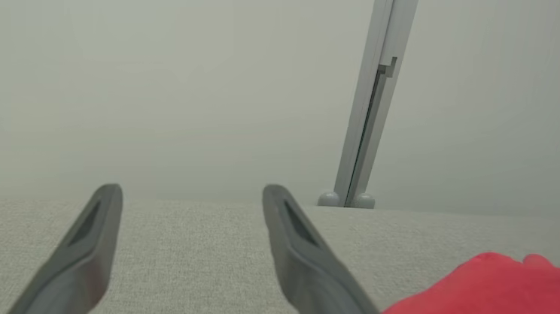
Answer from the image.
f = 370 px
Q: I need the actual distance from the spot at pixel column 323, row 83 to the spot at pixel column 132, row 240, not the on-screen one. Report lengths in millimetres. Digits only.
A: 457
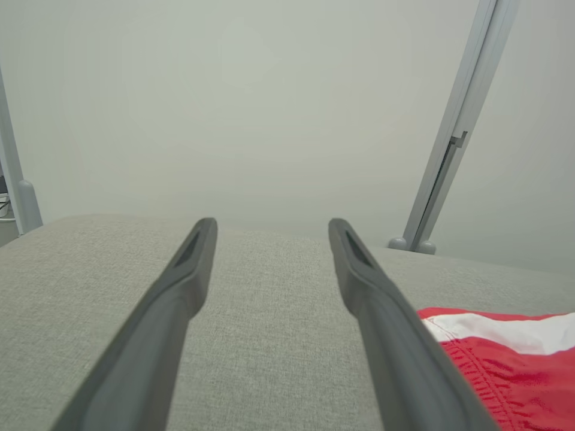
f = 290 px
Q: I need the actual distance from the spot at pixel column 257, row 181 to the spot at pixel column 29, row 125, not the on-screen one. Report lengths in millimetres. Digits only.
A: 592
